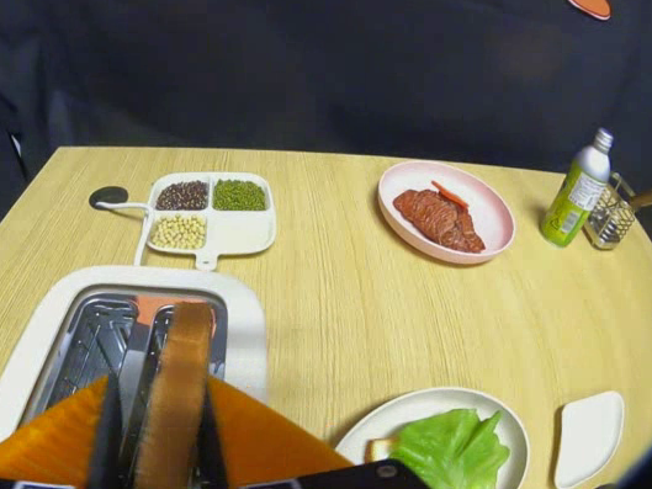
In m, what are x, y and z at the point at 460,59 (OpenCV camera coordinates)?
(0.271, -0.344, 0.618)

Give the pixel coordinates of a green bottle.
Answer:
(577, 190)

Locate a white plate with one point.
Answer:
(486, 405)

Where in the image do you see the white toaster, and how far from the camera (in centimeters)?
(245,318), 19.0 centimeters

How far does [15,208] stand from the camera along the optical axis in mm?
425

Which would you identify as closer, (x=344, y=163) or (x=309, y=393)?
(x=309, y=393)

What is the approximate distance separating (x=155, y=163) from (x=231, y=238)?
0.228 meters

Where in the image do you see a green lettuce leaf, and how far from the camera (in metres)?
(449, 457), 0.274 metres

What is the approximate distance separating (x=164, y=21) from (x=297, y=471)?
2.355 feet

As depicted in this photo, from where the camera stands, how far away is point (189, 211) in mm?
459

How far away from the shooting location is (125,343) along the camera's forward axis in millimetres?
171

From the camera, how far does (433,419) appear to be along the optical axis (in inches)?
12.28

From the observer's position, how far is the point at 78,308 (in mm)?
175

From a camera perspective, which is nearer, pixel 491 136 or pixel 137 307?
pixel 137 307

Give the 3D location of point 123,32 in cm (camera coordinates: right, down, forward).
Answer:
(-31.9, -43.5, 55.3)

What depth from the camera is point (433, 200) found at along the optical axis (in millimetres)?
531

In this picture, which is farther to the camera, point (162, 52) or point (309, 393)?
point (162, 52)

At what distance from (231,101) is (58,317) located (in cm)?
60.7

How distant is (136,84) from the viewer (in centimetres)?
63.4

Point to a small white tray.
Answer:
(588,439)

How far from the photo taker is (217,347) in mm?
173

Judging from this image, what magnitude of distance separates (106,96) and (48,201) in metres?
0.345

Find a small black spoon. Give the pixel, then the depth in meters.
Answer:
[106, 197], 0.467 meters
